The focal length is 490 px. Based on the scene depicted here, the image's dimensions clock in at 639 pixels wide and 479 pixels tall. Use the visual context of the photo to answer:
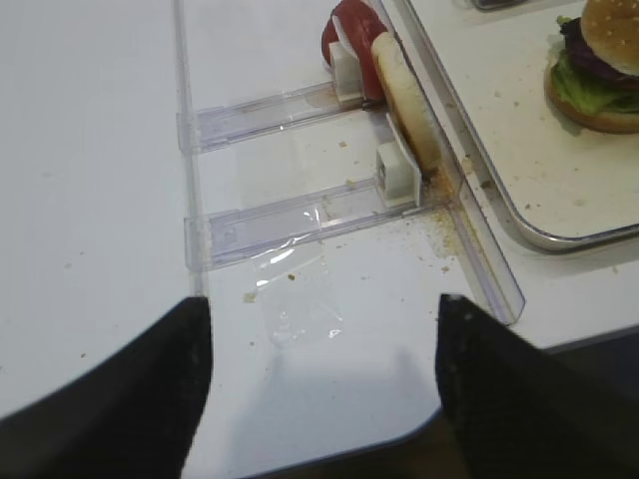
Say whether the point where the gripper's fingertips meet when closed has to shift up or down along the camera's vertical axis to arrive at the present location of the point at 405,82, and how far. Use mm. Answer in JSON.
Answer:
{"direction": "up", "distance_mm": 102}

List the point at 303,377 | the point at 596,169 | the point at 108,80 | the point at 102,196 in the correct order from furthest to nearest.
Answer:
the point at 108,80 > the point at 102,196 > the point at 596,169 > the point at 303,377

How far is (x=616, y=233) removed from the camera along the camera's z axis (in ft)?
0.880

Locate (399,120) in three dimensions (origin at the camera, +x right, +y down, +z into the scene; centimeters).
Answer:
(4.5, -5.5, 27.8)

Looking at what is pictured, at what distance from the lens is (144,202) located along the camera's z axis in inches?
13.51

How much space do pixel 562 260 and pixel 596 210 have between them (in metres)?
0.038

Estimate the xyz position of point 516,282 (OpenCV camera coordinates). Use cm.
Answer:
(10.7, 3.6, 26.7)

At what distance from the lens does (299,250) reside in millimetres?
303

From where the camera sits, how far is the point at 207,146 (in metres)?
0.364

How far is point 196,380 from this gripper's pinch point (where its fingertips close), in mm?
33

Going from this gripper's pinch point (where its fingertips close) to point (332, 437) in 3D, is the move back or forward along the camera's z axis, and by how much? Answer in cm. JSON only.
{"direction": "forward", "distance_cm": 12.1}

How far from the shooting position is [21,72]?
44.8 cm

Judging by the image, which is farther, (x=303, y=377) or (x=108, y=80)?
(x=108, y=80)

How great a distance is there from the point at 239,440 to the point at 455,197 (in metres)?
0.185

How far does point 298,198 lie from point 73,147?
192 mm

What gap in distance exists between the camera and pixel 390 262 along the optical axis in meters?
0.289

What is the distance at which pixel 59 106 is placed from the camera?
1.355 ft

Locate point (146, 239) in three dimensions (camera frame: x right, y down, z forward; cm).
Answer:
(-11.5, 1.5, 32.5)

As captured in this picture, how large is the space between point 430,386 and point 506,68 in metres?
0.235

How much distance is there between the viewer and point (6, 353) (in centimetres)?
29.5

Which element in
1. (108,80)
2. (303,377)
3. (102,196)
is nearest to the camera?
(303,377)

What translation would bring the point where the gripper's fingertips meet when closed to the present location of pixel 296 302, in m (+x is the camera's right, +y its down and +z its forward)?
(-0.015, 0.022, 0.163)

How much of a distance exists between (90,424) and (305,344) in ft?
0.695

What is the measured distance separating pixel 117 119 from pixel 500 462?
38.3cm

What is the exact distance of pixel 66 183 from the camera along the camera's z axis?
0.364 metres

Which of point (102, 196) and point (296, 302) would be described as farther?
point (102, 196)

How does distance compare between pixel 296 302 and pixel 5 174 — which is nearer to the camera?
pixel 296 302
